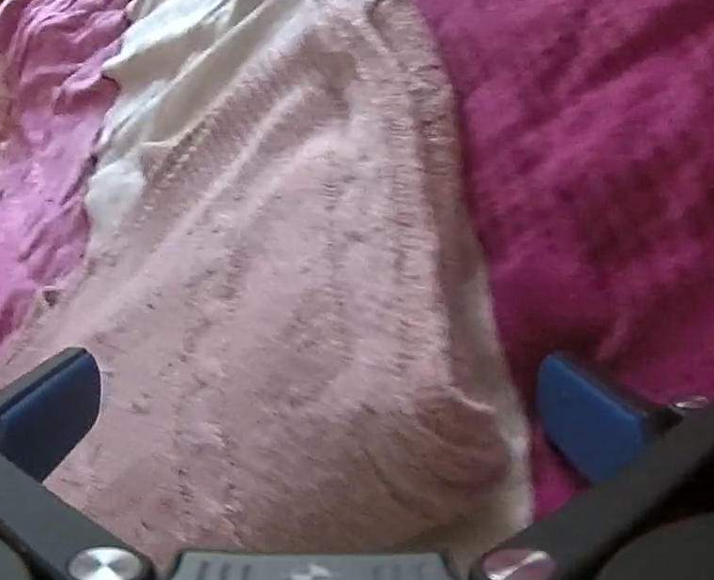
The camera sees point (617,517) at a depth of 7cm.
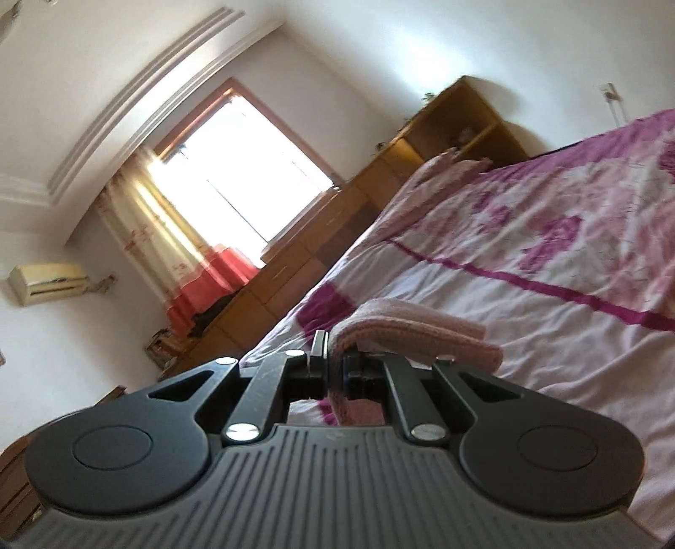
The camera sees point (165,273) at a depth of 242cm.
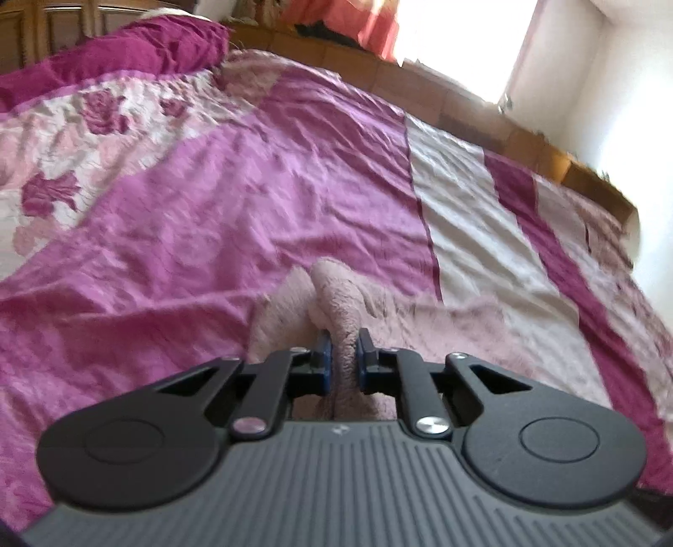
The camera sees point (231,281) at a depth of 26cm.
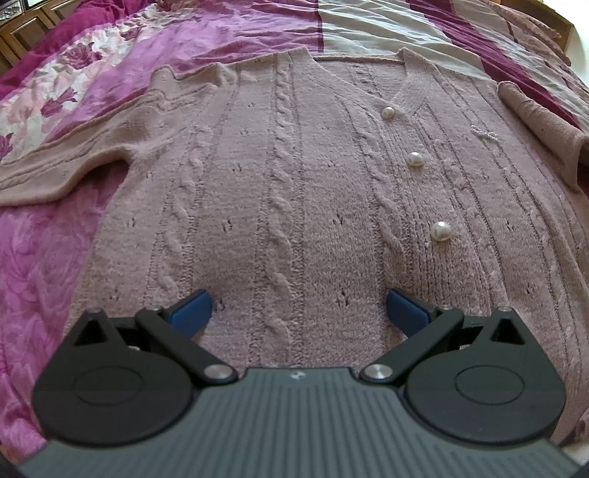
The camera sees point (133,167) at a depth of 18cm.
